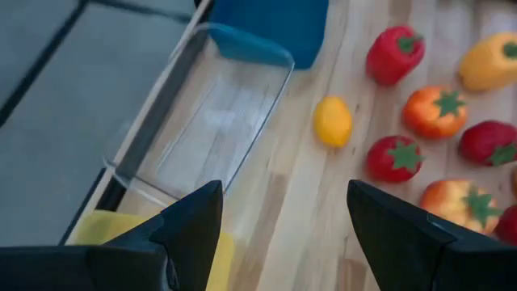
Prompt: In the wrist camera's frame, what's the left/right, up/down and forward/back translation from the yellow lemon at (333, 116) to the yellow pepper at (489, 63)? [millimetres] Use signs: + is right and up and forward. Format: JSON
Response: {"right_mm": 237, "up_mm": 81, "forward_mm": 12}

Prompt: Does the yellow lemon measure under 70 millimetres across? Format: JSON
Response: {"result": true}

